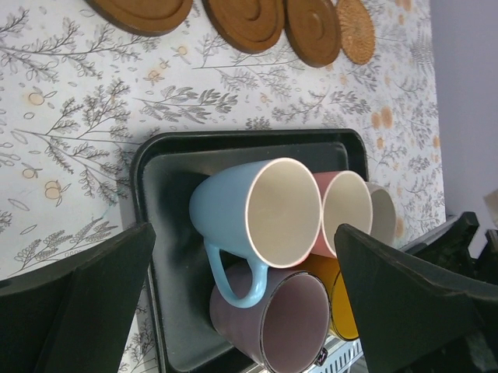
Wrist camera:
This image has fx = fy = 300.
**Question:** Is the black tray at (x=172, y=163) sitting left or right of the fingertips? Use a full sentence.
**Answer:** The side of the gripper that the black tray at (x=172, y=163) is on is the left.

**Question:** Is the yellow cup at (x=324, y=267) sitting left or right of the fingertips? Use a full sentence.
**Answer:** The side of the gripper that the yellow cup at (x=324, y=267) is on is the right.

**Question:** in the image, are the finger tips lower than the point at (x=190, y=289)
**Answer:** No.

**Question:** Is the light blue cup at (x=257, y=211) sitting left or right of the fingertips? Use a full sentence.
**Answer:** The side of the gripper that the light blue cup at (x=257, y=211) is on is the right.

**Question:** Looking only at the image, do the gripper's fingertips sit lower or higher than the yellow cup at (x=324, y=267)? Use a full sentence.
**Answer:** The gripper's fingertips are higher in the image.

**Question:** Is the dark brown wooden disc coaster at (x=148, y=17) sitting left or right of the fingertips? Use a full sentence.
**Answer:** The side of the gripper that the dark brown wooden disc coaster at (x=148, y=17) is on is the left.

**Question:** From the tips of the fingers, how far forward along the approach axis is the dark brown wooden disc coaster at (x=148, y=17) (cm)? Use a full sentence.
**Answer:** Depth-wise, along the approach, the dark brown wooden disc coaster at (x=148, y=17) lies in front of the fingers by 20 centimeters.

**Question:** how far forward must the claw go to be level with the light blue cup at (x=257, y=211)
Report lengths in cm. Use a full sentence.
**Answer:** Along where the gripper points, the separation between its tips and the light blue cup at (x=257, y=211) is 9 centimeters.

